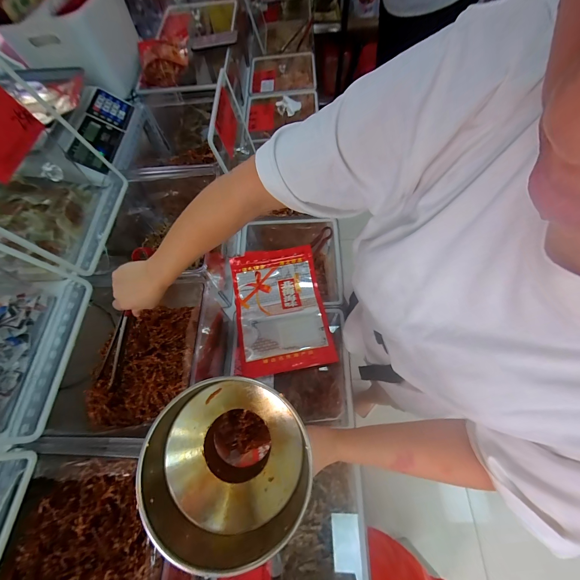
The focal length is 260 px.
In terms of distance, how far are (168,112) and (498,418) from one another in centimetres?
120.8

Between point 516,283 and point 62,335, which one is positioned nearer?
point 516,283

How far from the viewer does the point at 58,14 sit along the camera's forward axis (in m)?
0.667

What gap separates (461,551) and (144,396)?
4.317ft

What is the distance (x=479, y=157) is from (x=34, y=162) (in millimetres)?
888

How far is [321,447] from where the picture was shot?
1.131ft

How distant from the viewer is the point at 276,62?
1303mm

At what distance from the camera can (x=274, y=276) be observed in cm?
73.7

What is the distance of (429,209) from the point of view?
0.226 m

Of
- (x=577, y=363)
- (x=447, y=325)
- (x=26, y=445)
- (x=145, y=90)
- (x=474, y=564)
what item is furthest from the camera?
(x=474, y=564)

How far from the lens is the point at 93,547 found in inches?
16.69

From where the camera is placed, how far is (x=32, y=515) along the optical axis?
1.418ft

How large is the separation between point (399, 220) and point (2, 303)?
0.687 metres

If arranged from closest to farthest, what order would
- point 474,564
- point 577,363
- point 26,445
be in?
point 577,363 < point 26,445 < point 474,564

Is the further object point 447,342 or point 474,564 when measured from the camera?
point 474,564

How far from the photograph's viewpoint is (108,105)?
0.739 meters

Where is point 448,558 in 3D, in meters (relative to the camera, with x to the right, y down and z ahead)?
(0.592, 1.002, 0.989)

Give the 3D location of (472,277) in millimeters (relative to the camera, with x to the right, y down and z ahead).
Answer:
(148, -10, 216)

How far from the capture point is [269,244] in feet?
3.303

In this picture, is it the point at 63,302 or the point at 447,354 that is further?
the point at 63,302

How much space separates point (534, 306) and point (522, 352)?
1.50 inches

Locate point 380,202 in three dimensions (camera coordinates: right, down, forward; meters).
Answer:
(0.097, -0.093, 0.283)

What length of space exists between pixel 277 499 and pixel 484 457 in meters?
0.231
